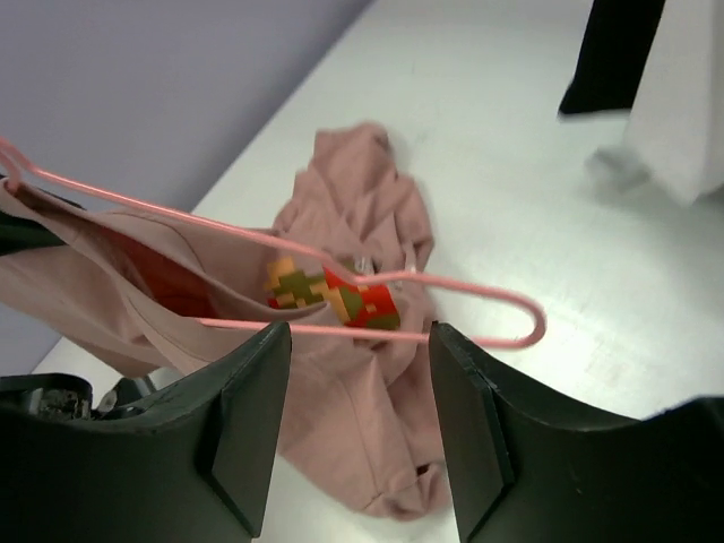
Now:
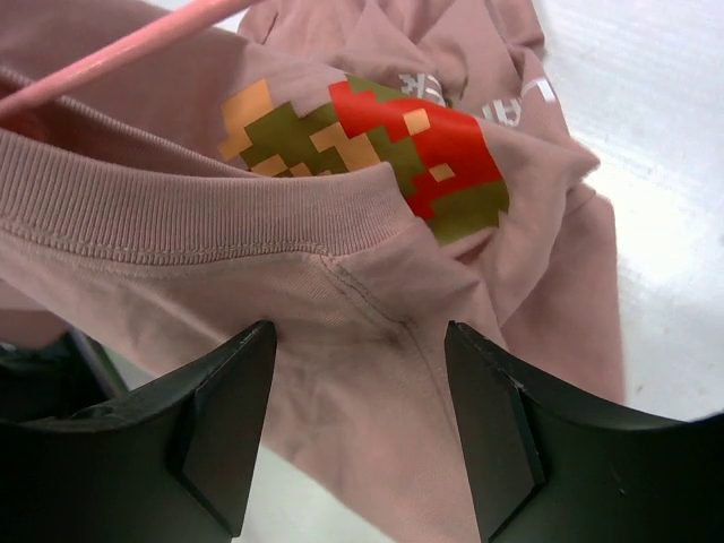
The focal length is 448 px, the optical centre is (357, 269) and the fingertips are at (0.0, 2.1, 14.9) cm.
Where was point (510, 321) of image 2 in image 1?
[395, 383]
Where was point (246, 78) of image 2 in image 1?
[282, 254]
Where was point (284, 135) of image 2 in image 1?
[296, 283]
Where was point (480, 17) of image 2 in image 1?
[391, 231]
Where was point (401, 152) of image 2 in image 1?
[353, 298]
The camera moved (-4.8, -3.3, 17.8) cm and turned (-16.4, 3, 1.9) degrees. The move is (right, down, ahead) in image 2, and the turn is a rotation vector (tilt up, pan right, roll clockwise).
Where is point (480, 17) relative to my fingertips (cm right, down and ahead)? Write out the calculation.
In image 1: (391, 231)
Lens distortion: small
Corrected for the turn = (391, 231) rotated by (16.4, -3, -1.9) degrees = (365, 94)
Disparity in x = 365 - 480 = -115 px
Pixels from centre = 365 - 357 = 8 px
Depth = (focal length × move right - pixels from centre × move ahead) / disparity = (448 × (-4.8) - 8 × 17.8) / (-115) = (-2150.4 - 142.4) / (-115) = -2292.8 / (-115) = 19.9 cm
Right of the camera ≈ 5.5 cm
Down from the camera ≈ -11.4 cm
Offset = (right, down, depth) - fingertips = (5.5, -11.4, 19.9) - (0.0, 2.1, 14.9) = (5.5, -13.5, 5.0) cm
Would closing now pinch that exact spot? no
